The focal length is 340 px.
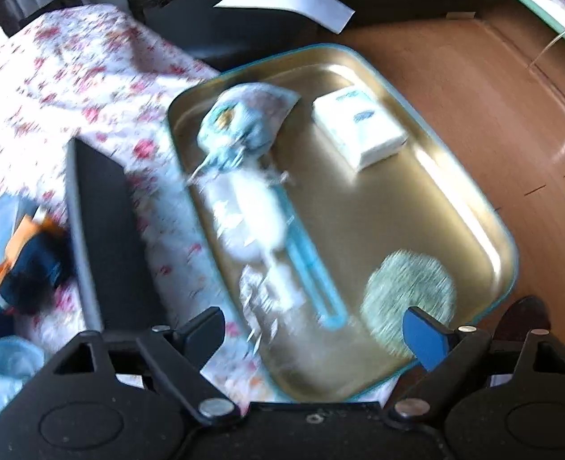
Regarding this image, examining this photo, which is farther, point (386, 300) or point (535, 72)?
point (535, 72)

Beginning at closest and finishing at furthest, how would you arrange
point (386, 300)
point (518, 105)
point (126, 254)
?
1. point (386, 300)
2. point (126, 254)
3. point (518, 105)

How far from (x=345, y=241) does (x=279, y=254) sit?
50mm

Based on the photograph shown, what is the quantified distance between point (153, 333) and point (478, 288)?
0.221m

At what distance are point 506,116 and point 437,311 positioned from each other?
2.756 ft

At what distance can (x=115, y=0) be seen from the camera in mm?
772

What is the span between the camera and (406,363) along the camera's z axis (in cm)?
18.6

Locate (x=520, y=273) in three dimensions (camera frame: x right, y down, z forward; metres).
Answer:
(0.488, 0.090, 0.558)

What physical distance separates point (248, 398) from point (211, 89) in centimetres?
26.4

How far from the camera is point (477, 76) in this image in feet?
2.611

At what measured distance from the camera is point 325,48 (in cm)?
30.0

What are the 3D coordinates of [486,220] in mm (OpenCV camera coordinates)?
(155, -8, 220)

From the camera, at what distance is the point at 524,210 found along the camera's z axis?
0.612 meters

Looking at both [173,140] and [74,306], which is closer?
[74,306]

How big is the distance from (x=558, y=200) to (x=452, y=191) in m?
0.652

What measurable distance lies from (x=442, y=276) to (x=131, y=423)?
18.3 cm

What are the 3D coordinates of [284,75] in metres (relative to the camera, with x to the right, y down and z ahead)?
(-0.001, -0.156, 0.312)

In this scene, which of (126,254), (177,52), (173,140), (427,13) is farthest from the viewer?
(427,13)

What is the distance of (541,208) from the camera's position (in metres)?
0.609

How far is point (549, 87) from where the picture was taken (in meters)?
0.769

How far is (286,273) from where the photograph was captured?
220 millimetres

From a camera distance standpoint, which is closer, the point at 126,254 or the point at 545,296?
the point at 126,254

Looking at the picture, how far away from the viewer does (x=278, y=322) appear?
0.212 m
